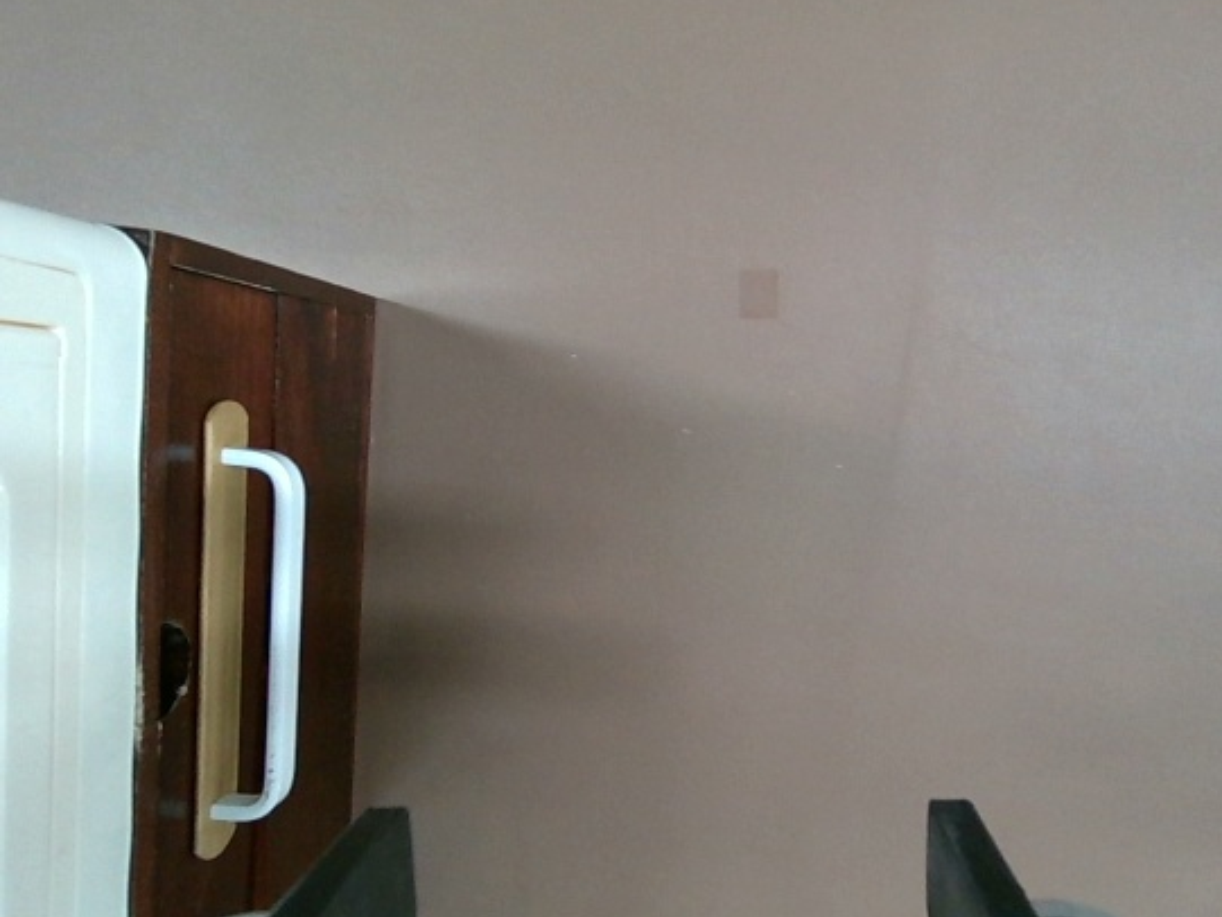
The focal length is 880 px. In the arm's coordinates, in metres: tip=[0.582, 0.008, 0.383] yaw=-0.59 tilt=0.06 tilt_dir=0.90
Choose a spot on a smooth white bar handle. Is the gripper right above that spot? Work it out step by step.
Smooth white bar handle: pixel (285, 631)
Where the gripper would land: (703, 514)
Offset right in the image ≈ -0.185 m
Offset up in the image ≈ -0.031 m
Image right, in the arm's axes = (cos(yaw), sin(yaw)) = (cos(-0.59), sin(-0.59)) = (0.831, -0.556)
Image up, in the arm's axes = (-sin(yaw), cos(yaw)) = (0.556, 0.831)
Move = offset right × image right + offset up × image up = -0.185 × (0.831, -0.556) + (-0.031) × (0.556, 0.831) = (-0.171, 0.077) m
Goal = tip + move = (0.582, 0.008) + (-0.171, 0.077) = (0.411, 0.085) m
Distance to move = √((-0.171)² + 0.077²) = 0.188 m
Lined up (within 0.02 m)? 0.188 ≥ 0.02, so no
